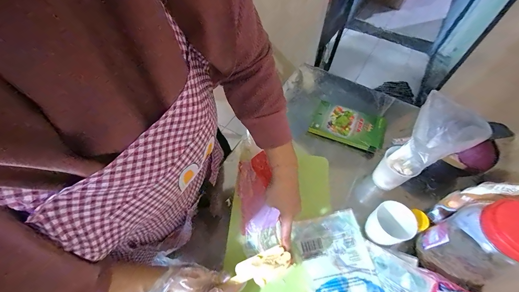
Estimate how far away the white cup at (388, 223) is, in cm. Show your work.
Edge pixels: (364, 226), (418, 226)
True size ≈ 11.4 cm
Size in the image = 418 - 364 = 54 px
Focal length ≈ 230 px
Depth = focal length * true size / size in the image = 230 * 11.4 / 54 = 48.6 cm
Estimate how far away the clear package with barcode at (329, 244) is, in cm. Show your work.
Edge pixels: (292, 243), (365, 243)
True size ≈ 15.6 cm
Size in the image = 365 - 292 = 73 px
Depth = focal length * true size / size in the image = 230 * 15.6 / 73 = 49.2 cm
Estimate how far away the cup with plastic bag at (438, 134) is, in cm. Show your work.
Edge pixels: (453, 100), (386, 190)
True size ≈ 24.0 cm
Size in the image = sqrt((453 - 386)^2 + (190 - 100)^2) = 112 px
Depth = focal length * true size / size in the image = 230 * 24.0 / 112 = 49.3 cm
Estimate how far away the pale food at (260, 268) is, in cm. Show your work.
Edge pixels: (229, 281), (289, 252)
True size ≈ 11.6 cm
Size in the image = sqrt((289 - 229)^2 + (281 - 252)^2) = 67 px
Depth = focal length * true size / size in the image = 230 * 11.6 / 67 = 39.8 cm
